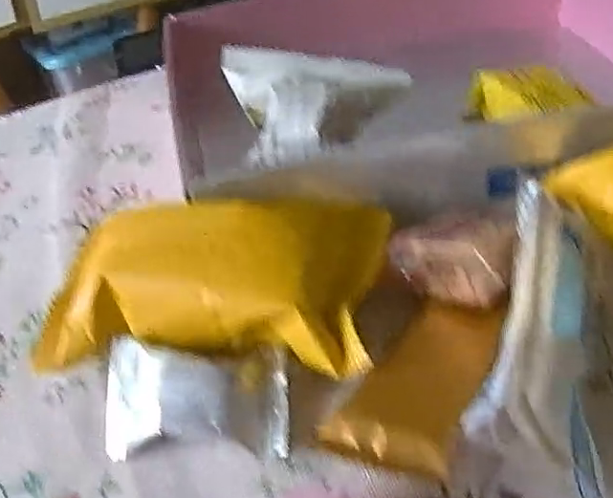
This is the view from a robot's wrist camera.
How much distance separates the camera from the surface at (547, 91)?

Looks like 30.4 centimetres.

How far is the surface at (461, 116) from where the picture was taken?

Its depth is about 34.7 centimetres.

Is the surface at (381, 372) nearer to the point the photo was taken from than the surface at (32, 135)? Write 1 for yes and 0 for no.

1

